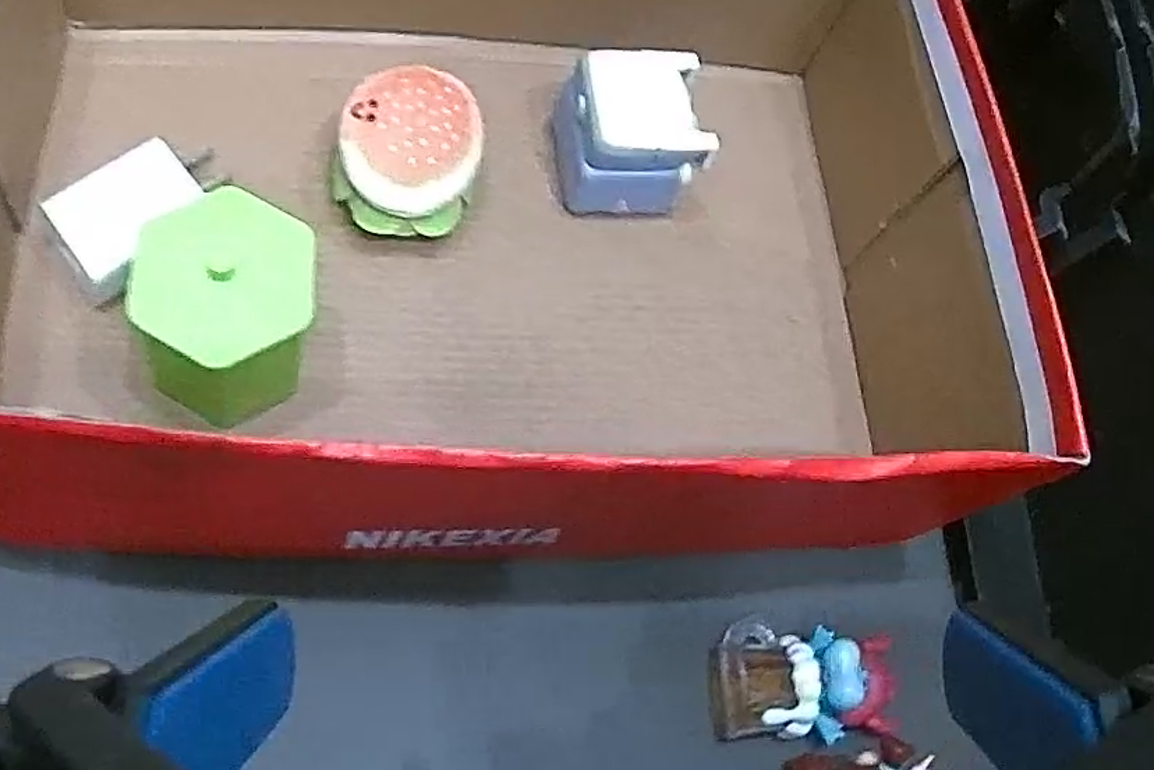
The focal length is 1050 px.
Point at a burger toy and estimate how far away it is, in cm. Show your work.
Position in the image: (411, 136)
Opposite edges: (338, 138), (477, 165)
Size in pixels = sqrt((477 - 338)^2 + (165 - 138)^2) = 142 px
Physical size ≈ 4.6 cm
Depth = focal length * physical size / size in pixels = 1050 * 4.6 / 142 = 34.0 cm
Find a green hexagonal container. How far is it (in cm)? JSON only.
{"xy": [218, 299], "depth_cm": 26.5}
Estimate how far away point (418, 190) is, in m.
0.317
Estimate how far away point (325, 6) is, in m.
0.351
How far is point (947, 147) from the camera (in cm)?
31.6
